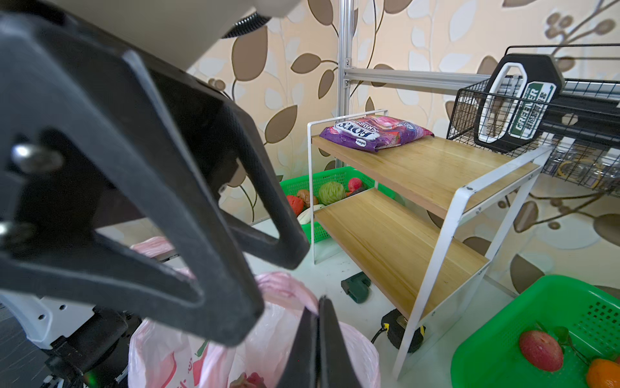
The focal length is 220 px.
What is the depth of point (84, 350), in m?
0.31
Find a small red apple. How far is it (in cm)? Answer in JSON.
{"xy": [541, 350], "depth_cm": 36.8}
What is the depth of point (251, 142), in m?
0.11
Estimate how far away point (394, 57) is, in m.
0.63
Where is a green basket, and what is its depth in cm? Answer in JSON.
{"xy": [560, 301], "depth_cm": 42.6}
